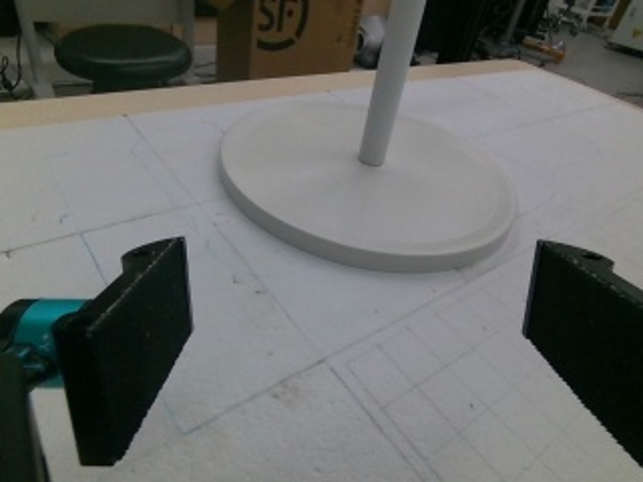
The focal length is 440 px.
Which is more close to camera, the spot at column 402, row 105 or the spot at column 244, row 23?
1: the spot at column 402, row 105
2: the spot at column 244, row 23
1
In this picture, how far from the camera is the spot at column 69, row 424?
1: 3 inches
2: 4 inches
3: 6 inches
3
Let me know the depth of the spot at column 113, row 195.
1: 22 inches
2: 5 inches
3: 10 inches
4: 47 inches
3
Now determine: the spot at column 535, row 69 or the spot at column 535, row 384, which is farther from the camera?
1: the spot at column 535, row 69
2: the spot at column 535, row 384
1
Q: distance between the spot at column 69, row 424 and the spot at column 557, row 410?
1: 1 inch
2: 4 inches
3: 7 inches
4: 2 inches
3
